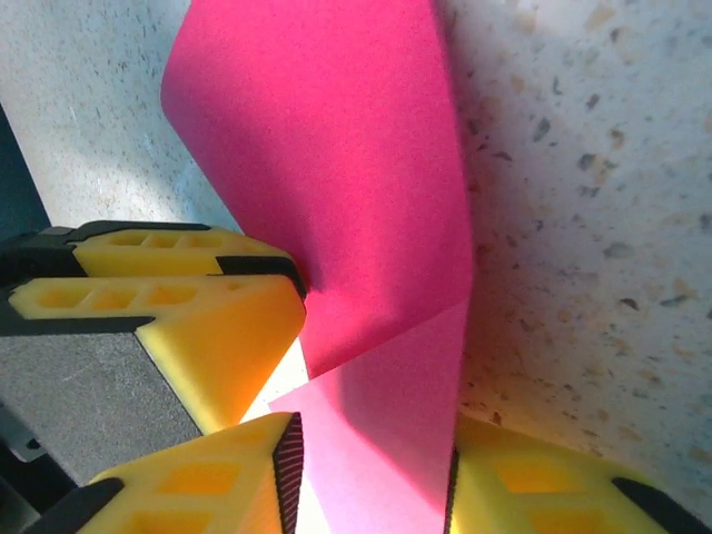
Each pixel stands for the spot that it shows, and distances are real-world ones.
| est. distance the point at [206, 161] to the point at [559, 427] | 12.9 centimetres. |
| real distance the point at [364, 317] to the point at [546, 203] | 5.4 centimetres. |
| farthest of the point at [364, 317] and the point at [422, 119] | The point at [364, 317]. |
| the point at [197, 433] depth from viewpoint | 9.7 centimetres. |
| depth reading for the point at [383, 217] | 9.1 centimetres. |
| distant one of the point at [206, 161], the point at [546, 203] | The point at [206, 161]. |
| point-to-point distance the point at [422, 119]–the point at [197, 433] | 8.1 centimetres. |
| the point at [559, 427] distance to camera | 8.1 centimetres. |
